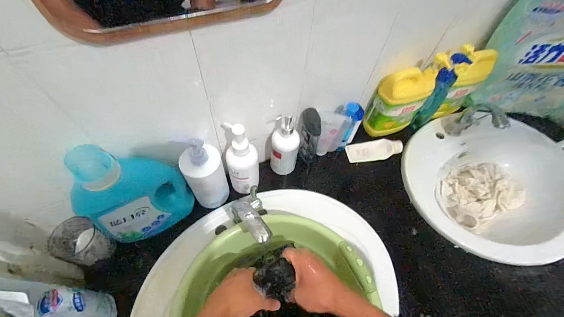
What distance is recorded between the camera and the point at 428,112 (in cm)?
73.8

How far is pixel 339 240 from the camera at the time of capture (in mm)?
506

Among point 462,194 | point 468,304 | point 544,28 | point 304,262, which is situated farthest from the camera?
point 462,194

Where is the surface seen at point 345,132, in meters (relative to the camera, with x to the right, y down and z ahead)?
(0.169, -0.070, 0.660)

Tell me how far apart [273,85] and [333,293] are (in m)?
0.462

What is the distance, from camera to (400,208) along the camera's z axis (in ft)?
2.196

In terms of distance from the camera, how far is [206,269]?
18.80 inches

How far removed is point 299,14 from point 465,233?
2.178 ft

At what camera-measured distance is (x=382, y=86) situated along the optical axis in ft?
2.102

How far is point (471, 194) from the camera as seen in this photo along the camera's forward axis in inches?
31.31

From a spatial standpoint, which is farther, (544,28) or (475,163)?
(475,163)

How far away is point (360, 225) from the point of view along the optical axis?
610 millimetres

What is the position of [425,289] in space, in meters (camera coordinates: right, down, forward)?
(0.334, 0.304, 0.576)

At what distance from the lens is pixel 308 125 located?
60.6 centimetres

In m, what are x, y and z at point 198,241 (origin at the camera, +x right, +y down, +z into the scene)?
(-0.190, 0.190, 0.564)

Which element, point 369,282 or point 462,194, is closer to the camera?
point 369,282

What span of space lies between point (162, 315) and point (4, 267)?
261mm

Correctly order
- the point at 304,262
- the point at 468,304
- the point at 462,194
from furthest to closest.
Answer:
the point at 462,194
the point at 468,304
the point at 304,262

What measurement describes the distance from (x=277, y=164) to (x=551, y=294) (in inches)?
51.12

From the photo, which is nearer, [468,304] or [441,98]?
[468,304]

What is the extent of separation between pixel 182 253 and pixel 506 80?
3.352ft

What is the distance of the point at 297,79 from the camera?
2.093 ft

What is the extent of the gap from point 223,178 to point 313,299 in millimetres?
323
